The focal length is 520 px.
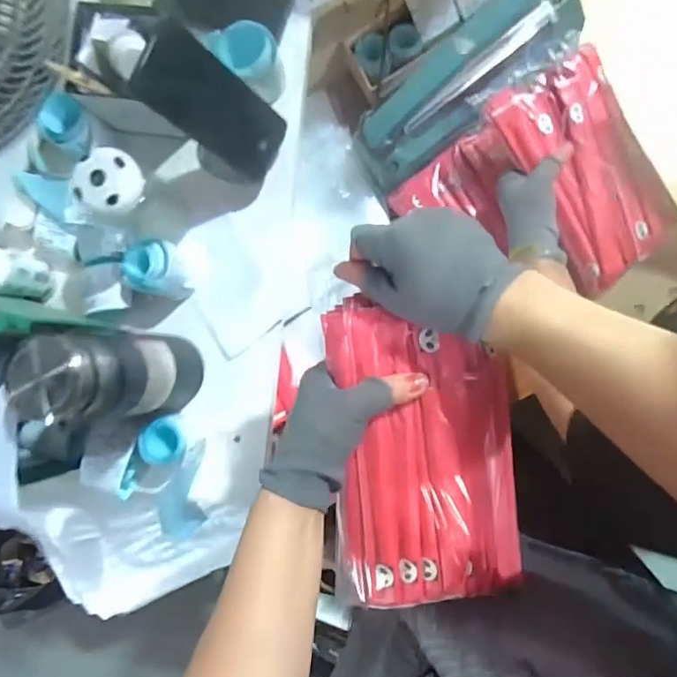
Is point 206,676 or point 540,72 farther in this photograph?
point 540,72

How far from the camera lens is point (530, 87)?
56.0 cm

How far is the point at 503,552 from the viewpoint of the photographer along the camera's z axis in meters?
0.394

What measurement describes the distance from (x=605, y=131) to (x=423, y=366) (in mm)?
386

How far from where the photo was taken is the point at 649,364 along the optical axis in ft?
0.872

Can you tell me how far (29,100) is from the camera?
592mm

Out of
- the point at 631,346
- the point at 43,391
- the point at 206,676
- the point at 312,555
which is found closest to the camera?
the point at 631,346

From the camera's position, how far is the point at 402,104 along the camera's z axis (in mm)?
587

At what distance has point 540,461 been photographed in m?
0.592

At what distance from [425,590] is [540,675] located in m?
0.097

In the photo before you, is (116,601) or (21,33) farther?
(116,601)

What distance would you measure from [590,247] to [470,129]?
0.208 metres

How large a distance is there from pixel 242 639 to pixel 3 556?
3.499 ft

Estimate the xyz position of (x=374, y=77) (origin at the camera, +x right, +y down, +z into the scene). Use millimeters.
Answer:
(46, -323, 654)

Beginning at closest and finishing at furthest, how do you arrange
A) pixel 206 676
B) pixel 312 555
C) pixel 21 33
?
pixel 206 676, pixel 312 555, pixel 21 33

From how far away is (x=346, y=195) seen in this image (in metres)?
0.650

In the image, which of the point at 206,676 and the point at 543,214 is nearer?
the point at 206,676

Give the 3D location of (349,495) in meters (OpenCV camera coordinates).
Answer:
(0.008, 0.121, 0.397)

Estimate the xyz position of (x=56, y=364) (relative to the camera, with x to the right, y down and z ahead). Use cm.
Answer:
(-22.2, 2.0, 41.9)

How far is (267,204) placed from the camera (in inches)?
23.91

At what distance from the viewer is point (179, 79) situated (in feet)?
1.648

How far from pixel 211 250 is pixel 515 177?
353 millimetres

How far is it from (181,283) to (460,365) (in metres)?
0.371
